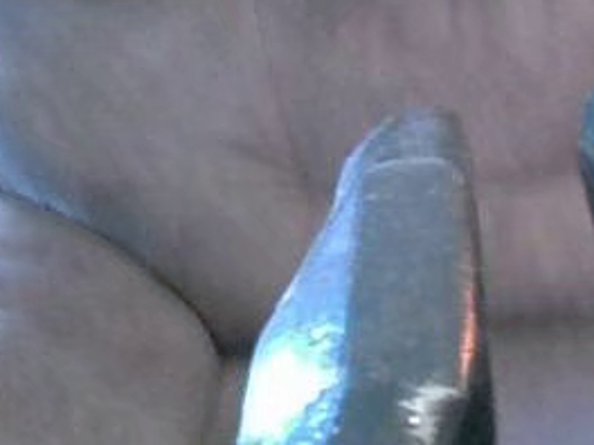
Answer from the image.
> Can you measure the surface at [534, 97] to the surface at [118, 252]?
about 33.9 cm
> What depth does the camera see the surface at [217, 176] at?
about 69.2 cm
> The surface at [534, 97] is how far from the camera?
about 67.1 cm
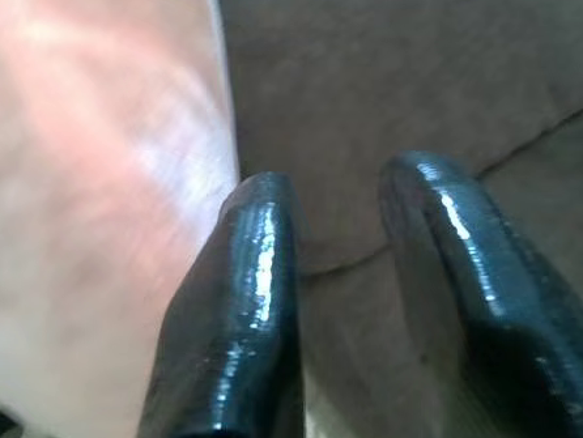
> Can you measure the surface at [182, 111] to the surface at [578, 204]?
about 32.4 cm
> What depth does the camera see the surface at [336, 38] at?
about 30.3 cm
> The surface at [15, 288] is how far from the camera?
about 14.4 cm
